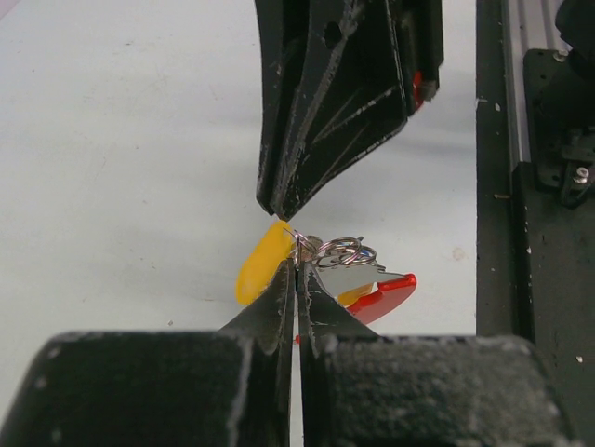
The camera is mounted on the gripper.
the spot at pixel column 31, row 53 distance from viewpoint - 0.510 m
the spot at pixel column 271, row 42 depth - 0.159 m
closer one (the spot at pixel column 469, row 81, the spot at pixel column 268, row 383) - the spot at pixel column 268, row 383
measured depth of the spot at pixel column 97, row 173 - 0.395 m
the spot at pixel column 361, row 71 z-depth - 0.164 m
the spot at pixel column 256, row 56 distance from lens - 0.471 m
